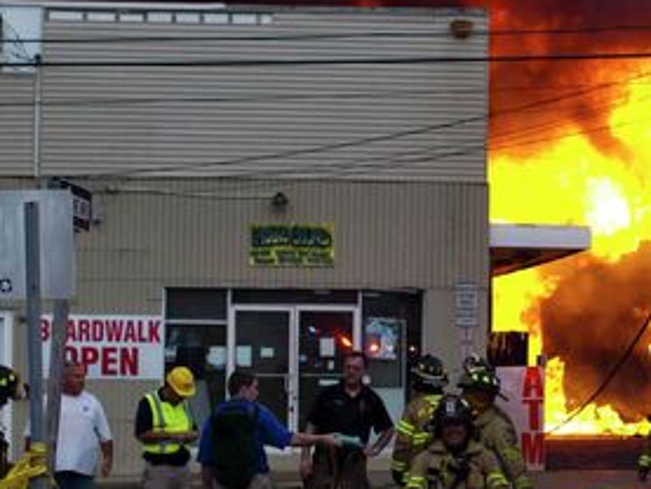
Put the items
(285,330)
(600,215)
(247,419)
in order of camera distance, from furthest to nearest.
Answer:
(600,215) → (285,330) → (247,419)

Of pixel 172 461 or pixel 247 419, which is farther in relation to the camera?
pixel 172 461

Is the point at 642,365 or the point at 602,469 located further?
the point at 642,365

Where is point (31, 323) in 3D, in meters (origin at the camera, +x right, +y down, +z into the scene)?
(-1.41, 0.38, 8.51)

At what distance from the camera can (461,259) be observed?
24231mm

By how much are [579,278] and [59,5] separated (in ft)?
47.7

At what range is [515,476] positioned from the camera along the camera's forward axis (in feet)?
33.9

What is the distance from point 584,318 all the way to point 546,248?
34.9ft

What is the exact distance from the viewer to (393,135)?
24.6 meters

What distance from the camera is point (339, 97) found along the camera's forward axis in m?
24.7

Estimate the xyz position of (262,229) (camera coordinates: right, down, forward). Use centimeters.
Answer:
(-88, -21, 2443)

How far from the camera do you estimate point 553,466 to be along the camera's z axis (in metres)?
25.7

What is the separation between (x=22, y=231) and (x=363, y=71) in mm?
16368

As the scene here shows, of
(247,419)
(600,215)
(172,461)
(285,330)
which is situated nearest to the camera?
(247,419)

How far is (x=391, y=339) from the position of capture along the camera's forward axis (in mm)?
24328

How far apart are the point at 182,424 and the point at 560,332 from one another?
23437mm

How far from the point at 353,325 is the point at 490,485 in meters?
15.2

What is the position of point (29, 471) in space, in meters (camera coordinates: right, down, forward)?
(-1.73, 1.33, 10.31)

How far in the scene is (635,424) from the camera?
3483 cm

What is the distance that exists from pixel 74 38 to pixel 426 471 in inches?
651

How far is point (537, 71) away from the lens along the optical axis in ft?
106

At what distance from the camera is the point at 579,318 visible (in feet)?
116

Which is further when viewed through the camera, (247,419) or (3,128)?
(3,128)
